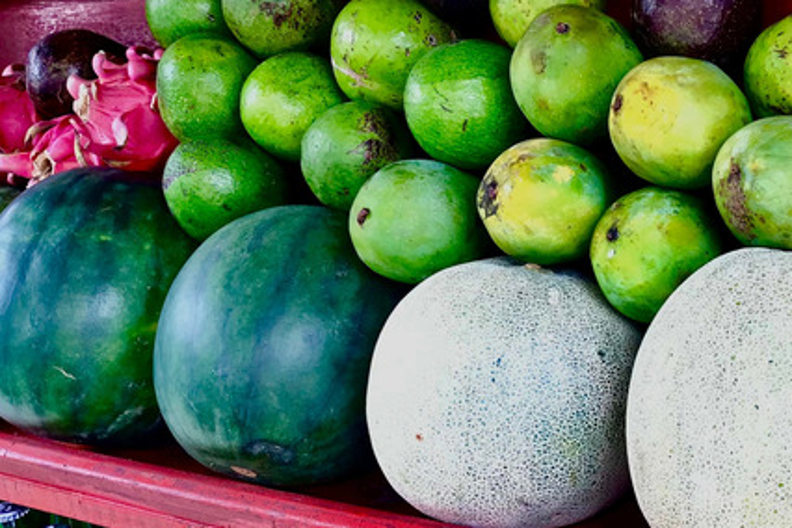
Kindly provide the distance between the green orange at (463, 105) and the dark green watermelon at (274, 348).

21.4 cm

Kindly provide the distance between the cantaloupe melon at (502, 396) and point (52, 365).

38.0 cm

Kindly provide the distance between point (26, 421) and point (642, 147).

52.8 cm

For this image, is the camera closer to the green orange at (463, 105) or not, when compared with the cantaloupe melon at (502, 396)?

No

What's the distance to the dark green watermelon at (274, 348) from the camera position?

83.3 cm

What depth would a depth sensor at the camera report for point (52, 365)?

91.6 cm

